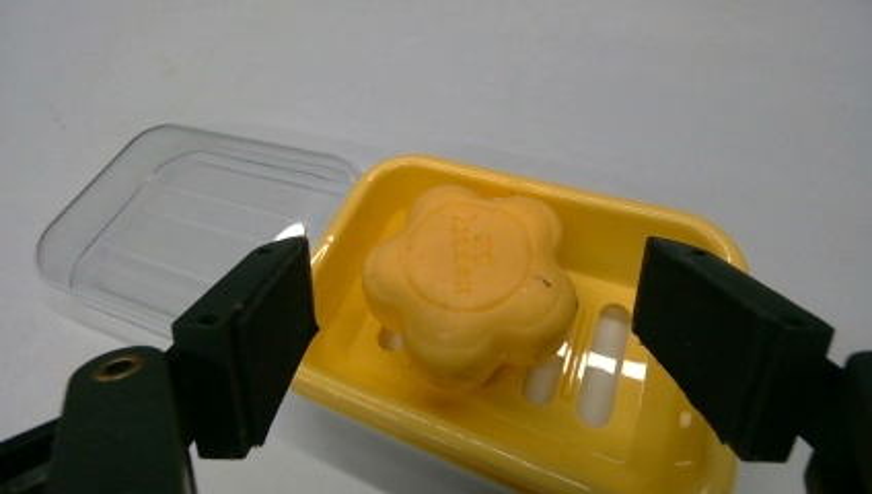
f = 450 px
From the image, the width of the flower-shaped orange soap is estimated at 5.8 cm.
The camera depth at the flower-shaped orange soap is 12.5 cm.
The actual distance between the flower-shaped orange soap seen at (474, 283) and the yellow soap dish seen at (636, 233) is close to 6.1 cm.
